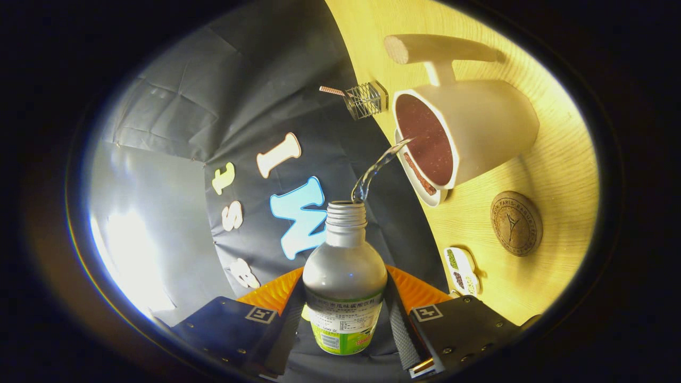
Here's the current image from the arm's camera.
| front-most of the saucer at (429, 198), the spot at (397, 220) | the saucer at (429, 198) |
| range to the spot at (440, 247) | 0.508 metres |
| the small dish at (462, 270) depth value | 0.319 metres |
